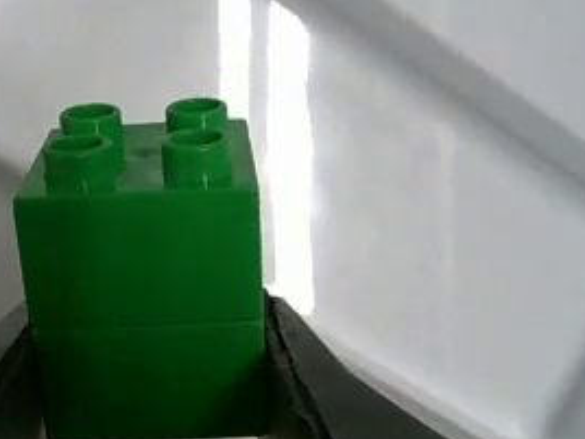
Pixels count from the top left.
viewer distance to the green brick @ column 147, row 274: 0.11 m
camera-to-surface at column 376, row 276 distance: 0.32 m
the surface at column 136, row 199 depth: 0.11 m
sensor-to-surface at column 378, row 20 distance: 0.31 m
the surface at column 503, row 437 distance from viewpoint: 0.33 m
